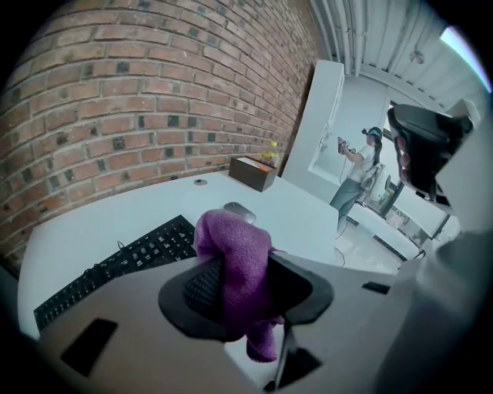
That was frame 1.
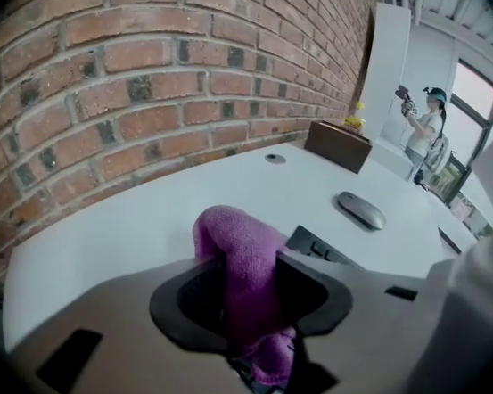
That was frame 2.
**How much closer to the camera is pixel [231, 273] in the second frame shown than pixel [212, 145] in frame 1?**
42.9 cm

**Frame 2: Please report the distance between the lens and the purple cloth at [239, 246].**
9.9 cm

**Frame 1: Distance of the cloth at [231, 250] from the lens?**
9.5 cm

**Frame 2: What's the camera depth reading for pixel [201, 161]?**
31.2 cm

